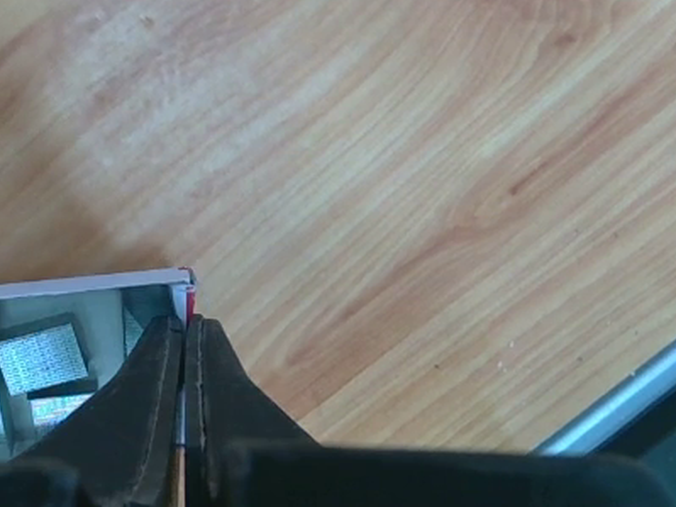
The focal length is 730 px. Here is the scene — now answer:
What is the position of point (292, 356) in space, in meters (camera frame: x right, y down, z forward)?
(-0.011, 0.025, 0.174)

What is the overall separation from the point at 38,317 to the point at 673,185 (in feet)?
0.539

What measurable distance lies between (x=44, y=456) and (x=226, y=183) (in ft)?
0.288

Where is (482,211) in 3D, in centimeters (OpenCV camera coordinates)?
(3.3, -1.0, 18.6)

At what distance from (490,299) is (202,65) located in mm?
95

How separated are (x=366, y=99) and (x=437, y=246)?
0.136 ft

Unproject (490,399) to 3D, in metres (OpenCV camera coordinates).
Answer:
(0.039, 0.039, 0.205)

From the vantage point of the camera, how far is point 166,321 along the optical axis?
0.137 m

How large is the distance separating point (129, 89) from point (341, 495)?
12.2 centimetres

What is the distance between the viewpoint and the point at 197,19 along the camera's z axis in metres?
0.142

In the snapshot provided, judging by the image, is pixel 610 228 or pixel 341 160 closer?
pixel 341 160

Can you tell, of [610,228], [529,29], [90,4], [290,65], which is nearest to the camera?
[90,4]

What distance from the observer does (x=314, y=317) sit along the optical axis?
0.174 m

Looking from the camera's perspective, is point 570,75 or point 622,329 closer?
point 570,75

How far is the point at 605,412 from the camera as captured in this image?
22.4 cm

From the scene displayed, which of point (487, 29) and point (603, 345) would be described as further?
point (603, 345)

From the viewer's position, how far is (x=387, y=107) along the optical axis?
0.545ft

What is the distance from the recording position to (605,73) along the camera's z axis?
0.189 m

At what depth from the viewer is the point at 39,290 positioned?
0.134 meters

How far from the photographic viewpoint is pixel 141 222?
0.148m

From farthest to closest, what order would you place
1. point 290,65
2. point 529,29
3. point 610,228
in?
point 610,228 > point 529,29 > point 290,65

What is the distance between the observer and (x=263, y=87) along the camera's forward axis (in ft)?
0.498

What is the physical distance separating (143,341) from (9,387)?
0.035 meters
